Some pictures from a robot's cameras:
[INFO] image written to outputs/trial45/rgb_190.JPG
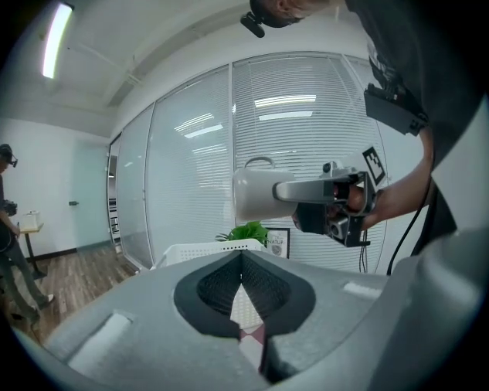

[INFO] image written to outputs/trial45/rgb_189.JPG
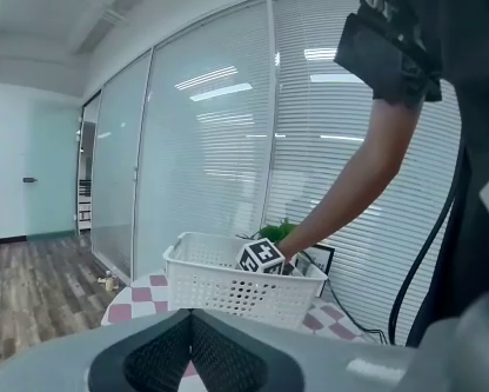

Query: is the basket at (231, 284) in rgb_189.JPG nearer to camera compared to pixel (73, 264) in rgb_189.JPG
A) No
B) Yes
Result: B
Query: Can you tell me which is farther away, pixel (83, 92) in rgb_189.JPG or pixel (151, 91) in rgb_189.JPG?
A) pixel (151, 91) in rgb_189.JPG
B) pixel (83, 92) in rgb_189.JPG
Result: B
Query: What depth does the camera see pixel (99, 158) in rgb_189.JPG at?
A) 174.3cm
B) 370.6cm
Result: A
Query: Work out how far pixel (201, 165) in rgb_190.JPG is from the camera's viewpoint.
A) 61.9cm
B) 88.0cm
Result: B
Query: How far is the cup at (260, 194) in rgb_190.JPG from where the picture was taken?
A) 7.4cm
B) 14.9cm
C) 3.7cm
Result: B
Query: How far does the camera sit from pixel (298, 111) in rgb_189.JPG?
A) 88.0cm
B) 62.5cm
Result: A
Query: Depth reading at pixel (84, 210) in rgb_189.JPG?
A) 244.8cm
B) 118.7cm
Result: A
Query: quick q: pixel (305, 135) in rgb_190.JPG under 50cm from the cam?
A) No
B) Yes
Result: A
